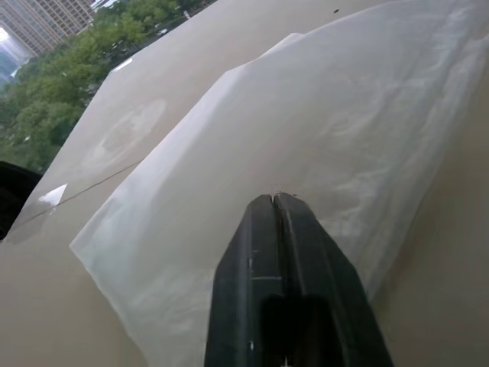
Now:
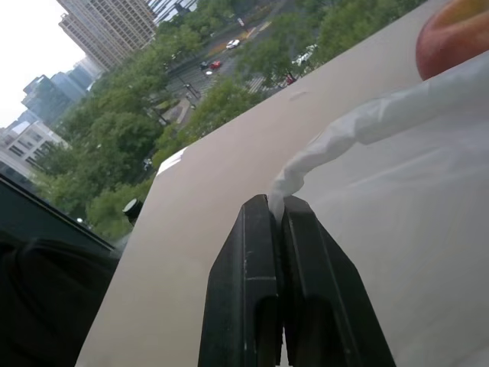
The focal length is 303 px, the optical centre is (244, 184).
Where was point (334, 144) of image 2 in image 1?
moved
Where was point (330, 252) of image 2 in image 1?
on the gripper
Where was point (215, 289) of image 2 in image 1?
on the gripper
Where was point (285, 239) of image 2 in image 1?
on the gripper
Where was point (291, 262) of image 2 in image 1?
on the gripper
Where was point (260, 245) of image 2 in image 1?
on the gripper
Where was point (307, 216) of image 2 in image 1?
on the gripper
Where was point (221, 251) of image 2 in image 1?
on the gripper
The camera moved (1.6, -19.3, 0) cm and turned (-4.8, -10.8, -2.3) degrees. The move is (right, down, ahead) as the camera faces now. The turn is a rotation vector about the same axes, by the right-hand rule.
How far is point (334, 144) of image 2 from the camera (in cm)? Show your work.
In image 1: it moved, so can't triangulate
Estimated depth ~ 8.5 cm
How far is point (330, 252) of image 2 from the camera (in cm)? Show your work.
In image 1: it moves with the camera, so can't triangulate
Estimated depth ~ 6.7 cm
